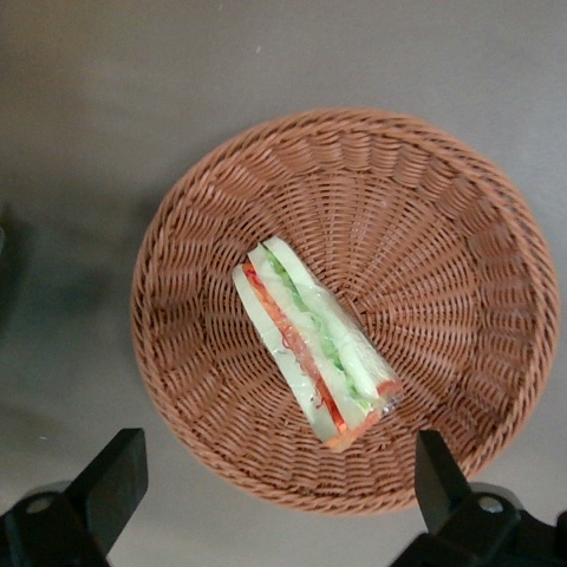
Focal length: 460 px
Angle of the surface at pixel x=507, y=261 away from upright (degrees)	26
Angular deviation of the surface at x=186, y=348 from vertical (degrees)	30
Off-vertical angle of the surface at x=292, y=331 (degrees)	42
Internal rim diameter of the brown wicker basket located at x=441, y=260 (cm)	27
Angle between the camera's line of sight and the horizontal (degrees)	76
